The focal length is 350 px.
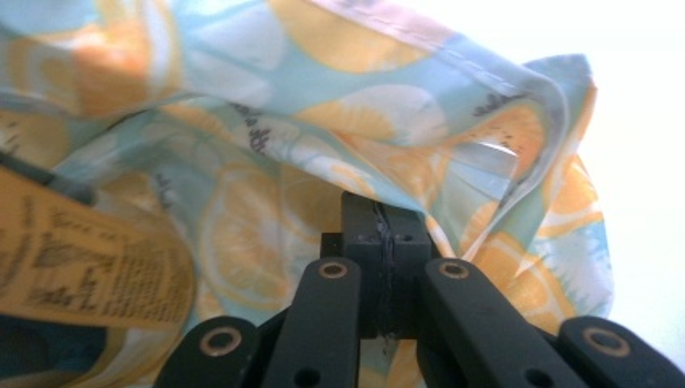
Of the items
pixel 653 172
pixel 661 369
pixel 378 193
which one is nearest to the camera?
pixel 661 369

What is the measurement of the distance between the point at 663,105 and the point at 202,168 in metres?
0.19

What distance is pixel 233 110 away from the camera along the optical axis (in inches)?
3.95

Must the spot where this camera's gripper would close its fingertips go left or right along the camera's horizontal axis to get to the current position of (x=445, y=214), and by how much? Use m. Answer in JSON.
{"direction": "right", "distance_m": 0.022}

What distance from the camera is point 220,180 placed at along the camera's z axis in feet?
0.39

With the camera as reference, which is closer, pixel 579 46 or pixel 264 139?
pixel 264 139

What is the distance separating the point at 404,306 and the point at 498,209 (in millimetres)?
42

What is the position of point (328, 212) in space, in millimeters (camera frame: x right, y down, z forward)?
(-4, 6, 118)

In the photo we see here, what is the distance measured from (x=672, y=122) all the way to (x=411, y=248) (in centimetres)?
14.9

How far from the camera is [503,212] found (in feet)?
0.33

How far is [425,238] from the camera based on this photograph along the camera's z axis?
0.261ft

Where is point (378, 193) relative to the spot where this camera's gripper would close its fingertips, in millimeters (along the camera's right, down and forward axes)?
(1, -7, -20)

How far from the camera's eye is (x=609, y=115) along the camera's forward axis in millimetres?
150

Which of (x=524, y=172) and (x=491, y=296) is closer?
(x=491, y=296)

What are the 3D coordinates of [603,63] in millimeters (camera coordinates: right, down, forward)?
(120, -59, 160)

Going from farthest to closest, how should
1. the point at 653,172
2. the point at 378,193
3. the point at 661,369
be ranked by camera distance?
the point at 653,172 > the point at 378,193 > the point at 661,369

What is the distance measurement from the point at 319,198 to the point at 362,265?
44mm

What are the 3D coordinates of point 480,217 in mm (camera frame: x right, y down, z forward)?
(39, 7, 99)

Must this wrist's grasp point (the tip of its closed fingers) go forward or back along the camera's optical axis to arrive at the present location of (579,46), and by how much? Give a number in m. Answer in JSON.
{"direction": "forward", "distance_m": 0.051}

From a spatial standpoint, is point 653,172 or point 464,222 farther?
point 653,172

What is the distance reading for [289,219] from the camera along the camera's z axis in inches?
4.67

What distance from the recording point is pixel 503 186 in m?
0.10

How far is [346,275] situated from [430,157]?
0.176ft

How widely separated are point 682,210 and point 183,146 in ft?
0.61

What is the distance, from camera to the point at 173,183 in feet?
0.38

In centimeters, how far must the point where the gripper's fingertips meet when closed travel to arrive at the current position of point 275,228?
3.2

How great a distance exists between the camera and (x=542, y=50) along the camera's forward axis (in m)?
0.16
